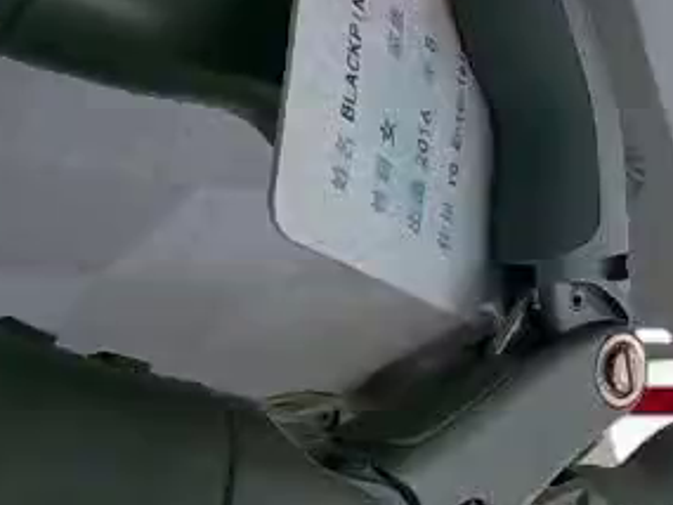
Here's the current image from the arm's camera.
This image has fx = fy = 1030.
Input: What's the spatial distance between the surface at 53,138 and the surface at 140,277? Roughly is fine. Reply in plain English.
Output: About 0.7 m apart.
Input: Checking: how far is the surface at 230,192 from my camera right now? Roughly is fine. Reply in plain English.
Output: Somewhere near 2.5 m.
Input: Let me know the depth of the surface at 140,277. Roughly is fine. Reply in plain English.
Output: Somewhere near 2.8 m.
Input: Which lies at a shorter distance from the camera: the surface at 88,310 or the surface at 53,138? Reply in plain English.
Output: The surface at 53,138 is nearer.
